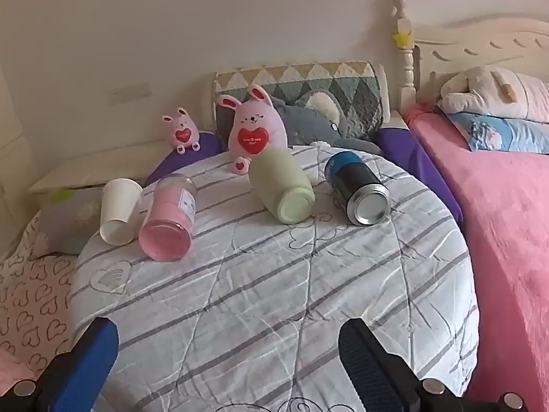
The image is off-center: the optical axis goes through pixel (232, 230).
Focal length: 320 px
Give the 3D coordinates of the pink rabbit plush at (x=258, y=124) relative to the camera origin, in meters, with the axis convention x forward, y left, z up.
[0.560, -0.056, 0.207]

